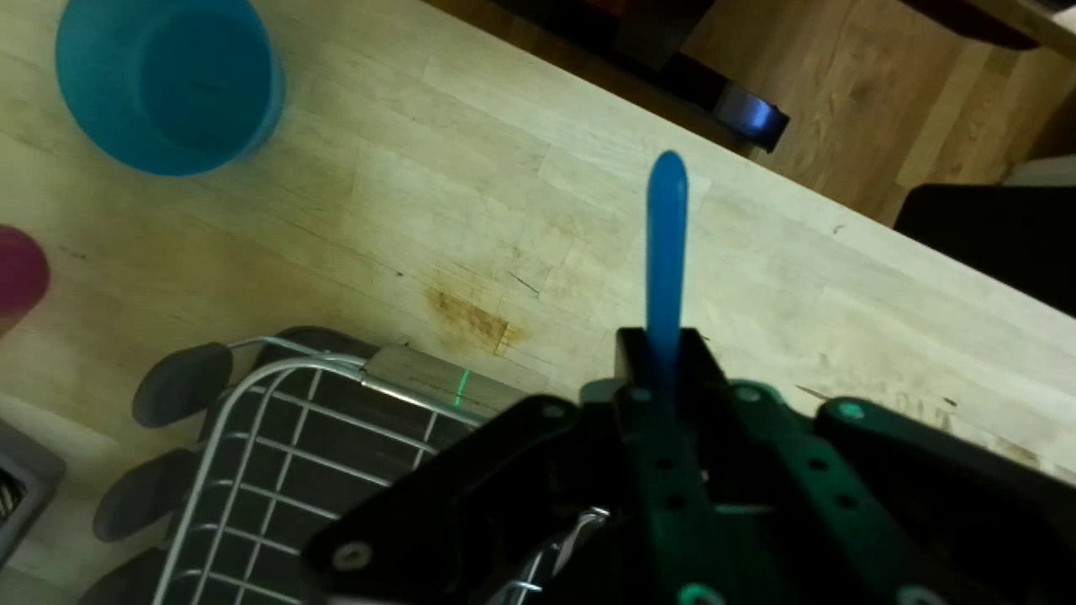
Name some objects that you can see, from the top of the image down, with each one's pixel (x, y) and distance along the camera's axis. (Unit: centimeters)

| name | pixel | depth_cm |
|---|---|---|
| blue plastic cup | [171, 87] | 38.5 |
| pink cup | [24, 270] | 38.2 |
| metal wire dish rack | [308, 434] | 36.8 |
| gray plastic tray | [39, 471] | 38.8 |

